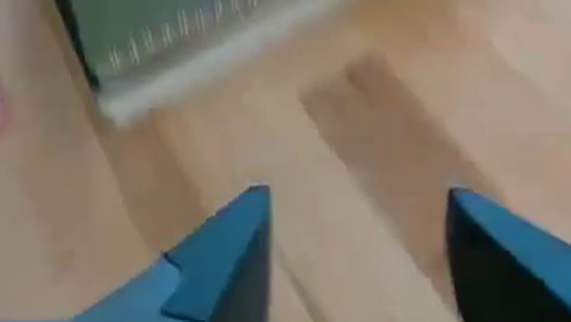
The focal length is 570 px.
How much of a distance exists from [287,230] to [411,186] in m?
0.052

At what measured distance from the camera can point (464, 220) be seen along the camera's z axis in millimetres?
93

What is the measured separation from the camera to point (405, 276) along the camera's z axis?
0.210 metres

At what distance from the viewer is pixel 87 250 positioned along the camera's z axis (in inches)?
9.55

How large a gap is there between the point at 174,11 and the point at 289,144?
77 millimetres

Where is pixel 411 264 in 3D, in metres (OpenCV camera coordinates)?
(0.047, 0.038, 0.211)

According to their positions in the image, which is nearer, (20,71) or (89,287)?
(89,287)

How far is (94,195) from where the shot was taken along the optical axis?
25.4 cm

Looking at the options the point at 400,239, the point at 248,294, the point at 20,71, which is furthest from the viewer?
the point at 20,71

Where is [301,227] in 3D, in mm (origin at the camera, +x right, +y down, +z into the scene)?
(7, 26, 226)

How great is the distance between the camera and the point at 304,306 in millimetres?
213

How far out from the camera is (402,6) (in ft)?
0.859

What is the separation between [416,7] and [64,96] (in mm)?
175

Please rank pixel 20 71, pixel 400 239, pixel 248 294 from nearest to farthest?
pixel 248 294 → pixel 400 239 → pixel 20 71

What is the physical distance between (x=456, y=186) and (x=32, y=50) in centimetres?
22.3

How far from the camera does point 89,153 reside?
26.4 cm

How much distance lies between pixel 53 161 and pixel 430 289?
0.174m

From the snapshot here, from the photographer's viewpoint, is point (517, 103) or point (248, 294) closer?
point (248, 294)

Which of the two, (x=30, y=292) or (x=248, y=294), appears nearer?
(x=248, y=294)

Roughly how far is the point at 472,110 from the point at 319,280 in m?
0.093

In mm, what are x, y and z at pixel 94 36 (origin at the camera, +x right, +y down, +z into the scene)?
(-83, -55, 251)

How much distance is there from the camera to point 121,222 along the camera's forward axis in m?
0.245

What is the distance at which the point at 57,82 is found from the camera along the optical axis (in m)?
0.286
